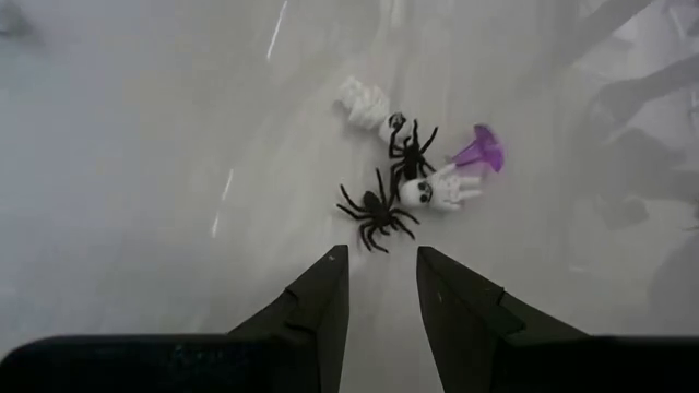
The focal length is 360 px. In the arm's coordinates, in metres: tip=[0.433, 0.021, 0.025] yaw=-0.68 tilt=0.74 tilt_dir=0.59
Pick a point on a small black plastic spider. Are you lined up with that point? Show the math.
Small black plastic spider: pixel (377, 212)
Spot straight below the gripper: (359, 274)
Gap right in the image ≈ 0.007 m
Gap up in the image ≈ 0.025 m
Image right, in the arm's axes = (cos(yaw), sin(yaw)) = (cos(-0.68), sin(-0.68)) = (0.778, -0.629)
Image up, in the arm's axes = (-sin(yaw), cos(yaw)) = (0.629, 0.778)
Move = gap right · image right + gap up · image up = 0.007 · (0.778, -0.629) + 0.025 · (0.629, 0.778) = (0.021, 0.015) m
Goal = tip + move = (0.433, 0.021) + (0.021, 0.015) = (0.454, 0.036) m
Length of the move = √(0.021² + 0.015²) = 0.026 m
Lined up (within 0.02 m)? 0.026 ≥ 0.02, so no
